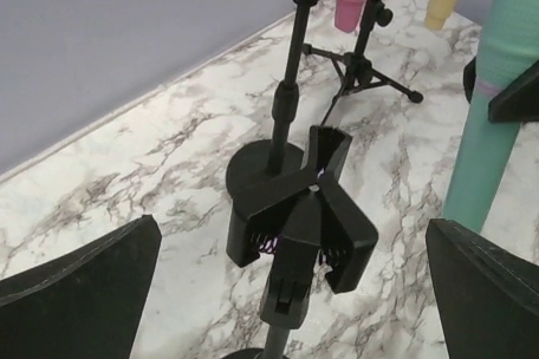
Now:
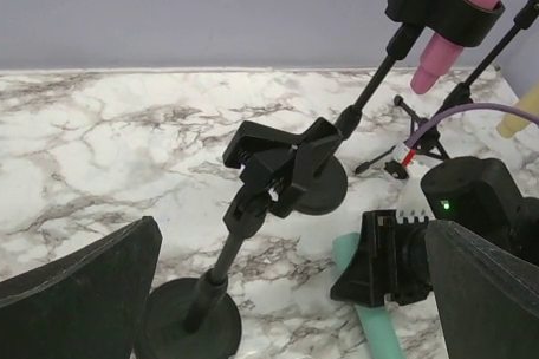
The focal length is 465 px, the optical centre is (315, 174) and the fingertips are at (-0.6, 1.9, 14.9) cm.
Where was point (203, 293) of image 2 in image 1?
out of view
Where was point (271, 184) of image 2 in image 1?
[322, 257]
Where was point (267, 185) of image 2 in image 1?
[316, 264]
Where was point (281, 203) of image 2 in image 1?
[348, 274]
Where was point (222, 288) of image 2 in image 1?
out of view
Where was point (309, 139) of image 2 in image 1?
[321, 166]
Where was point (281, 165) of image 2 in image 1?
[321, 227]
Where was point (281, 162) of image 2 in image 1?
[317, 222]
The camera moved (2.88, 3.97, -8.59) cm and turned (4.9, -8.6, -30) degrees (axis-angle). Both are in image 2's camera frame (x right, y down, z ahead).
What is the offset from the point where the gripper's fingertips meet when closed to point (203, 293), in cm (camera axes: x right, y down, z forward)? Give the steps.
Same point in image 1: out of view, so can't triangulate
Depth by eye ≈ 36.9 cm
Right of the camera = (x − centre x) × depth ÷ focal length = (203 − 315) × 36.9 ÷ 465 = -8.9 cm
Down from the camera = (y − centre y) × depth ÷ focal length = (293 − 174) × 36.9 ÷ 465 = 9.4 cm
From the fingertips = (right, down, depth) − fingertips = (-8.9, 9.4, 36.9) − (-0.6, 1.9, 14.9) = (-8.3, 7.5, 22.0) cm
Would the fingertips close on that exact spot? no
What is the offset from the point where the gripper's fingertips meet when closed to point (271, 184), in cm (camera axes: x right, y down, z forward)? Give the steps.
Same point in image 1: (322, 257)
Lens distortion: small
Without the rotation = (322, 257) rotated by (-4.9, 8.6, 30) degrees = (336, 308)
Disparity in y = 308 − 184 = 124 px
Pixels from centre = 308 − 174 = 134 px
Depth = (focal length × move down − pixels from centre × move ahead) ÷ disparity = (465 × 3.97 − 134 × (-8.59)) ÷ 124 = (1846.05 − (-1151.06)) ÷ 124 = 2997.11 ÷ 124 = 24.2 cm
Right of the camera = (x − centre x) × depth ÷ focal length = (271 − 315) × 24.2 ÷ 465 = -2.3 cm
Down from the camera = (y − centre y) × depth ÷ focal length = (184 − 174) × 24.2 ÷ 465 = 0.5 cm
From the fingertips = (right, down, depth) − fingertips = (-2.3, 0.5, 24.2) − (-0.6, 1.9, 14.9) = (-1.7, -1.4, 9.3) cm
Would the fingertips close on that exact spot? no
